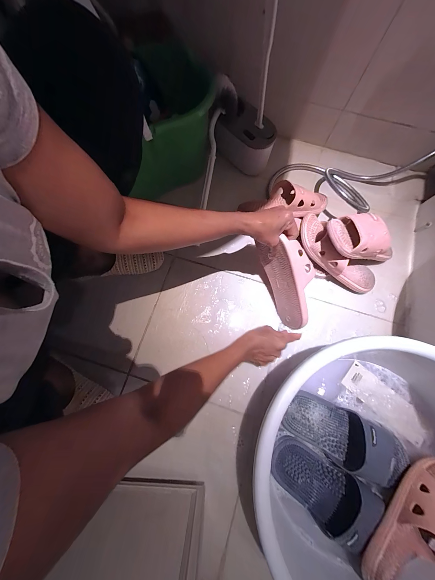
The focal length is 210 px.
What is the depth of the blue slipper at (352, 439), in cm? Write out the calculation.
Edges: (289, 404), (403, 472)
True span parallel to the image plane ≈ 24.7 cm
Apparent span = sqrt((403 - 289)^2 + (472 - 404)^2) = 133 px
Depth = focal length * true span / apparent span = 210 * 24.7 / 133 = 39.0 cm
